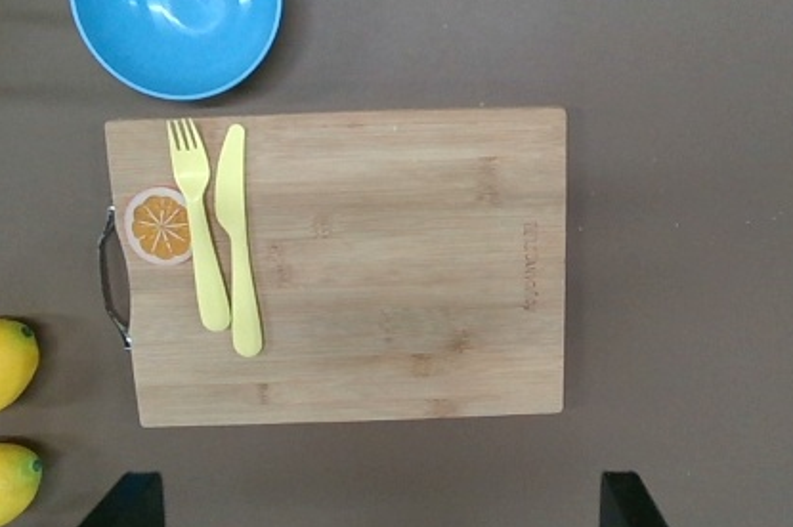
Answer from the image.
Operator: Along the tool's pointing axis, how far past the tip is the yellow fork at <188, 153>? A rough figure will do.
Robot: Around 0.37 meters to go.
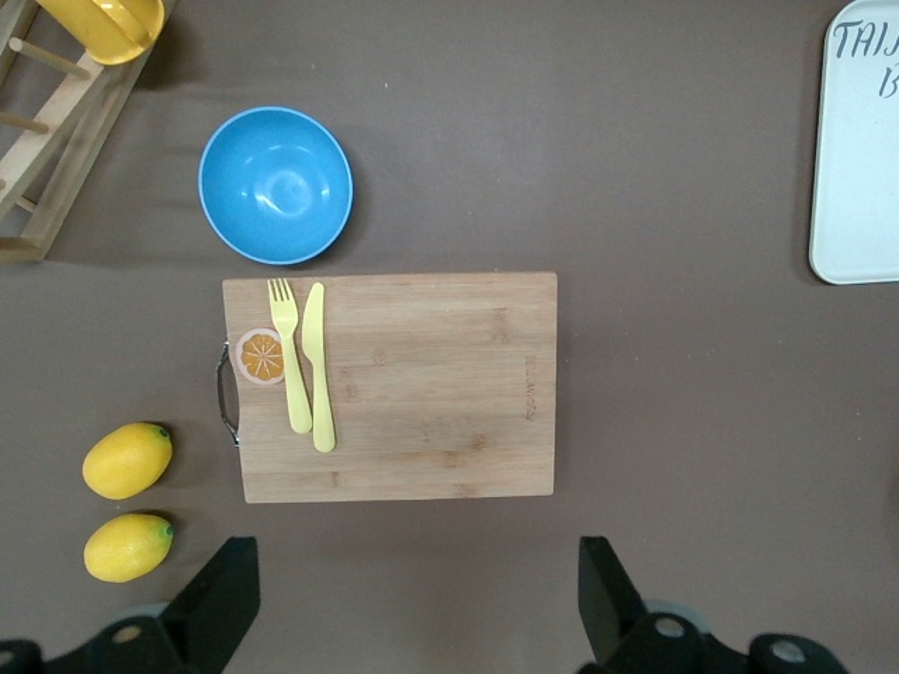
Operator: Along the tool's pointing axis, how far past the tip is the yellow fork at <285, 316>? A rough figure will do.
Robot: Around 0.38 meters to go.
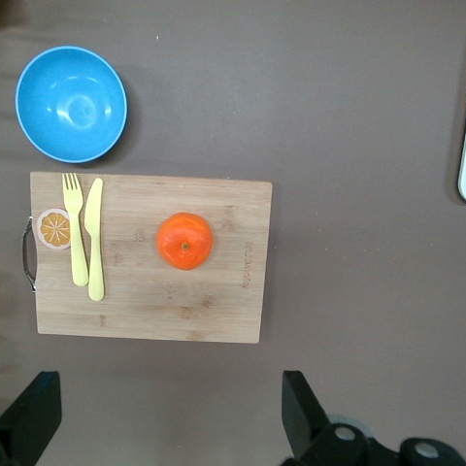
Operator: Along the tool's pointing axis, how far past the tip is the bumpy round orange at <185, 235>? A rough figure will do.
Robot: Around 0.31 meters to go.
